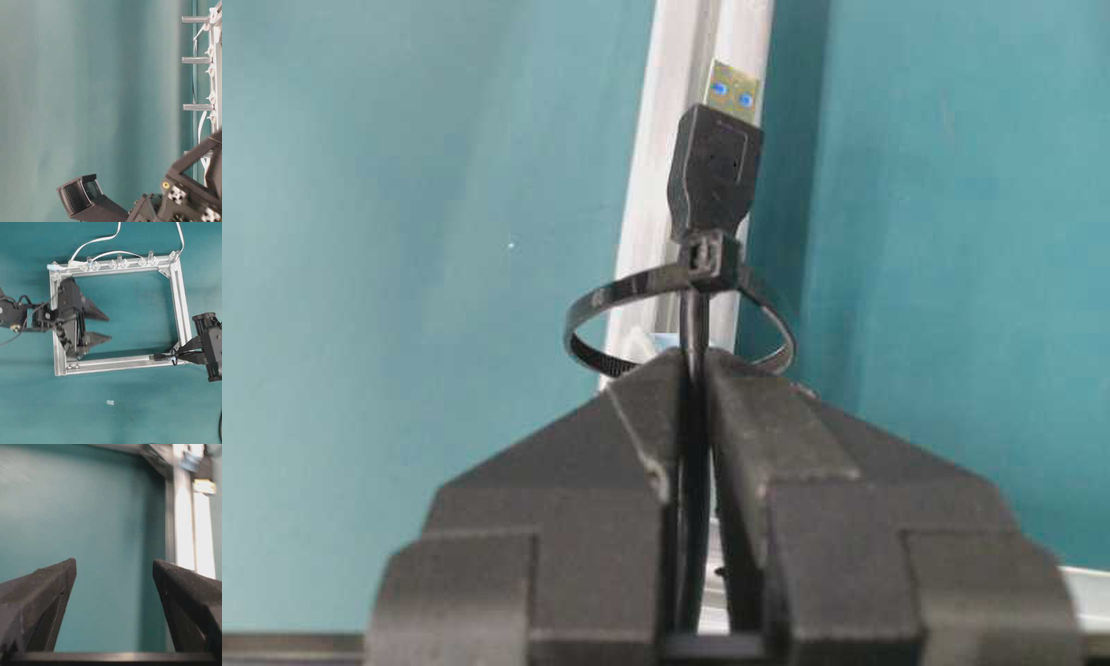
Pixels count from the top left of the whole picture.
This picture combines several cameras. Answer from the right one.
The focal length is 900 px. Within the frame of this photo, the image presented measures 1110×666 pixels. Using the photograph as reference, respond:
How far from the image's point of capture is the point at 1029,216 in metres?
0.256

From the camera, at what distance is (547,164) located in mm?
248

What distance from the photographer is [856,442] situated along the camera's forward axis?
105 mm

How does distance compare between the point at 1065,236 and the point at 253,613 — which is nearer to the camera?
the point at 253,613

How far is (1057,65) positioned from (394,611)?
0.261m

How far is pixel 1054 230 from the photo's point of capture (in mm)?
255

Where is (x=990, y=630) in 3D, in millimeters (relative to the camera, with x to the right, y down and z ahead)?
(28, 24, 77)

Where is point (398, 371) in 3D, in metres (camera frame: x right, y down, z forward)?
(-0.067, 0.007, 0.230)

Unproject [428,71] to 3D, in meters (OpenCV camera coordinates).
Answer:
(-0.065, -0.077, 0.252)

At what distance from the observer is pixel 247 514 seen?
21.8 cm

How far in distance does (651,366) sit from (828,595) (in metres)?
0.069

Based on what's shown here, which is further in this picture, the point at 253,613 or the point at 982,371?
the point at 982,371

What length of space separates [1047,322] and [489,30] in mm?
177

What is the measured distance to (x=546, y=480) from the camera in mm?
96

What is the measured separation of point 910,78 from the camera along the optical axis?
0.264 meters

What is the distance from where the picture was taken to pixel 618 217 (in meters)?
0.245

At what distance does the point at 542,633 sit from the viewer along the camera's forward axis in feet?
0.254

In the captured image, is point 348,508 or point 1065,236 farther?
point 1065,236

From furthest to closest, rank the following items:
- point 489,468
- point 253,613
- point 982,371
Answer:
1. point 982,371
2. point 253,613
3. point 489,468

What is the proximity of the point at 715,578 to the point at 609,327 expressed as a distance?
0.196 feet

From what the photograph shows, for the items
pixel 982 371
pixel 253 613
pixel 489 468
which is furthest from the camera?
pixel 982 371

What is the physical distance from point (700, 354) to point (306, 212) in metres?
0.146
